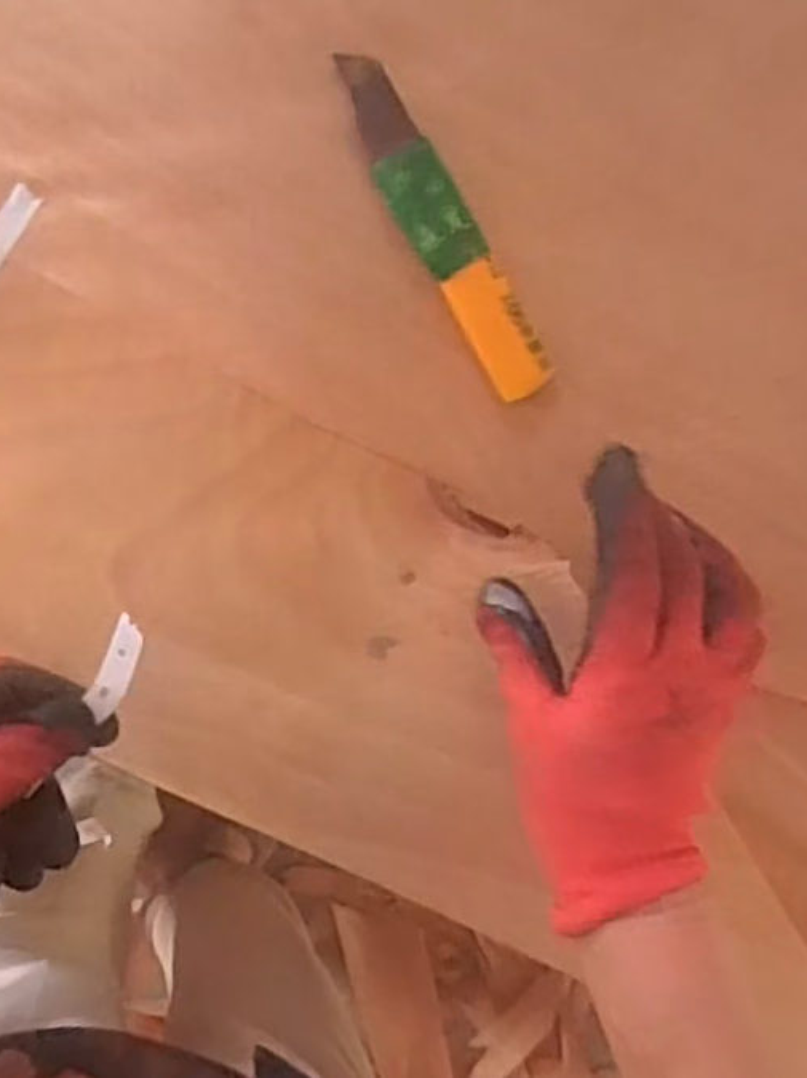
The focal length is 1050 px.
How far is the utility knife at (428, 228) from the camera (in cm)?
46.8
